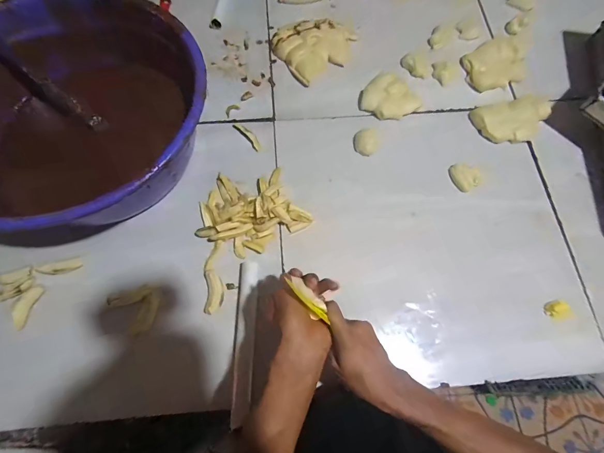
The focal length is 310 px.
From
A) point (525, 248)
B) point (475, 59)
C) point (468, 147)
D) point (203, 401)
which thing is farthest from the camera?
point (475, 59)

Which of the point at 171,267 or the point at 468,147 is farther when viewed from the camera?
the point at 171,267

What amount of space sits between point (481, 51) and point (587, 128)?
0.254m

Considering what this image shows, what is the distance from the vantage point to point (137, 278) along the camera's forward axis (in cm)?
65.4

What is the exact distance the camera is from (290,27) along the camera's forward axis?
0.668 metres

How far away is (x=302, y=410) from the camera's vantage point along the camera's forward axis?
0.321m

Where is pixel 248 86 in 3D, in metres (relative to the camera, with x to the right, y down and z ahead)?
(-0.109, -0.288, 0.644)

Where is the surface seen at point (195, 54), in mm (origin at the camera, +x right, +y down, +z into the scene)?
(-165, -267, 485)

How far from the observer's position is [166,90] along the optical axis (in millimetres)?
613

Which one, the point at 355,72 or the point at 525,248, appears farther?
the point at 355,72

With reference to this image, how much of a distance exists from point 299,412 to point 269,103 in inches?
21.39

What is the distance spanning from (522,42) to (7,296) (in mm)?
1063

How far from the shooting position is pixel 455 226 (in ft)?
2.014

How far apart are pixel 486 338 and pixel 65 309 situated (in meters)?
0.758

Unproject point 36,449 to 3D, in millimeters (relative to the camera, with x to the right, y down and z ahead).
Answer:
(-451, 380, 533)

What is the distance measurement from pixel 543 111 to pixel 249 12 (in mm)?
658

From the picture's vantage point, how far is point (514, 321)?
0.559 meters

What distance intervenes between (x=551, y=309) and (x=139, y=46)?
83.5 centimetres

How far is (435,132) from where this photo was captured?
611 mm

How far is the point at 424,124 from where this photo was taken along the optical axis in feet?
2.013

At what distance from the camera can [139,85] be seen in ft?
1.990

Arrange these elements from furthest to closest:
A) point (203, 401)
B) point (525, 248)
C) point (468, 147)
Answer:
1. point (468, 147)
2. point (525, 248)
3. point (203, 401)
